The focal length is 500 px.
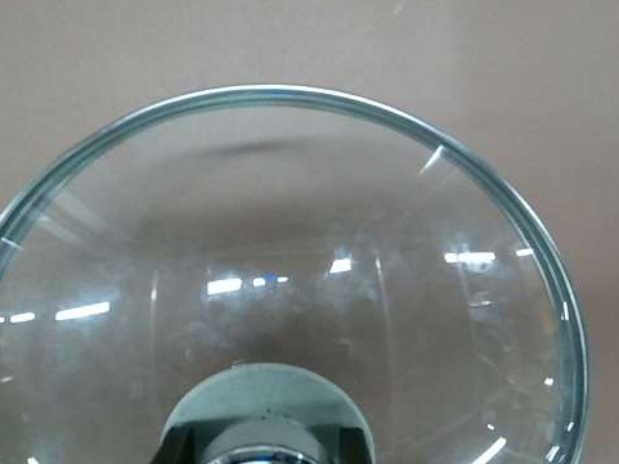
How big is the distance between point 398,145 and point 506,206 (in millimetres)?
75

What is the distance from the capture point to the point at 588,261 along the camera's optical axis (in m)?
0.296

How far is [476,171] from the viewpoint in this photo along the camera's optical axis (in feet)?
0.641

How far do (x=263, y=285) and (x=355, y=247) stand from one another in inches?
2.09

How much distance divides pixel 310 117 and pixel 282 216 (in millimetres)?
52

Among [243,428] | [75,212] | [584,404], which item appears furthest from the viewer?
[75,212]

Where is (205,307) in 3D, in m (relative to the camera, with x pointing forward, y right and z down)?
(0.259, -0.055, 0.040)

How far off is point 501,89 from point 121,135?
0.656 ft

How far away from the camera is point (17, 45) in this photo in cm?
25.4

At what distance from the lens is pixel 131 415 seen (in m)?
0.248

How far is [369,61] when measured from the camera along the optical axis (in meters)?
0.269

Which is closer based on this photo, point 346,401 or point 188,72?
point 346,401

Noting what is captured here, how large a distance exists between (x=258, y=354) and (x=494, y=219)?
0.458 feet

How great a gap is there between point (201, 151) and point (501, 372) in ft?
0.623

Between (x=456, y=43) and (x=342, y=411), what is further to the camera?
(x=456, y=43)

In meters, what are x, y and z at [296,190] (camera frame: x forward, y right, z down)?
(0.260, -0.007, -0.021)

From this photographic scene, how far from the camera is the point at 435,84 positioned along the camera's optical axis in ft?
0.896

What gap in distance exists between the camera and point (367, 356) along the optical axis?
0.268 metres

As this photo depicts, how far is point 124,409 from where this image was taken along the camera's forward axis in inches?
9.76

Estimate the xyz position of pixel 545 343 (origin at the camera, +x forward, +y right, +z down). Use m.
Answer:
(0.244, 0.116, 0.055)

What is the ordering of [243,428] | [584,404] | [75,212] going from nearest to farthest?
[243,428], [584,404], [75,212]

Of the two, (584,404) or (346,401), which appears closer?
(346,401)

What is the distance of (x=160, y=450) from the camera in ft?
0.452
